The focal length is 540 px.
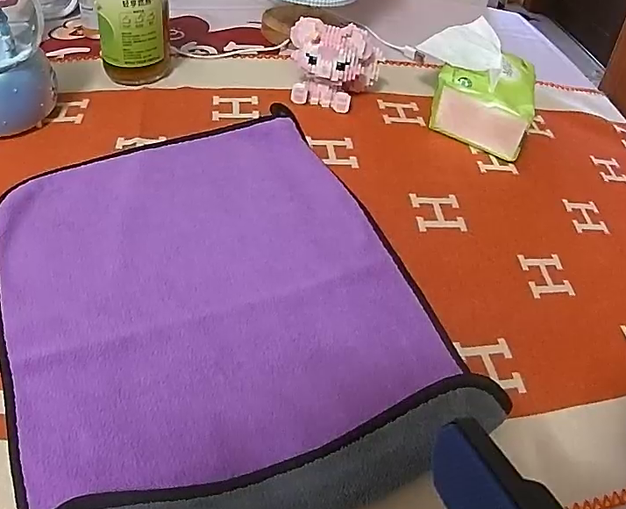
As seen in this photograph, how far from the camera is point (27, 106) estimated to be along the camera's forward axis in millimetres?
432

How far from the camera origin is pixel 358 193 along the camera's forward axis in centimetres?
46.1

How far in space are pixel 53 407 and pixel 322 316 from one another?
0.184 meters

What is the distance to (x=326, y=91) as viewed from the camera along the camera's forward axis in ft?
1.758

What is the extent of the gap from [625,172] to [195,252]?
516mm

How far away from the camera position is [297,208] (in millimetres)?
426

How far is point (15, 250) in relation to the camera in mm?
355

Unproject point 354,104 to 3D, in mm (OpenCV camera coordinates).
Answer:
(47, -156, 555)

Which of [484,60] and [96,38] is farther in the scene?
[96,38]

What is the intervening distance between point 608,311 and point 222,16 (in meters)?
0.579

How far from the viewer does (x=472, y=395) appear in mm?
319

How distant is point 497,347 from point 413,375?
7.8cm

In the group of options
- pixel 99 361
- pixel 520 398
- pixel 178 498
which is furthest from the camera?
pixel 520 398

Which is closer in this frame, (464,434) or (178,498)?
(464,434)

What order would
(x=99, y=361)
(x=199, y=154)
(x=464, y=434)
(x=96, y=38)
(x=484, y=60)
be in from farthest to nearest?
(x=96, y=38), (x=484, y=60), (x=199, y=154), (x=99, y=361), (x=464, y=434)

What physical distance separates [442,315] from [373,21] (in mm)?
499

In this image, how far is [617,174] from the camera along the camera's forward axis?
565mm

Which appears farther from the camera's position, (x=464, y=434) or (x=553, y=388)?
(x=553, y=388)

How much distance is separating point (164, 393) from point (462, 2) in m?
0.837

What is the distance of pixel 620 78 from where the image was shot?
202.7 cm

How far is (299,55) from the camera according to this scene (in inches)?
20.41

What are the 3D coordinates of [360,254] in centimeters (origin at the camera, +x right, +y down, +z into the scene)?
(3.6, 0.0, 40.6)

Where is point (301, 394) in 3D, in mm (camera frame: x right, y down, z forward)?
(-6, 85, 325)
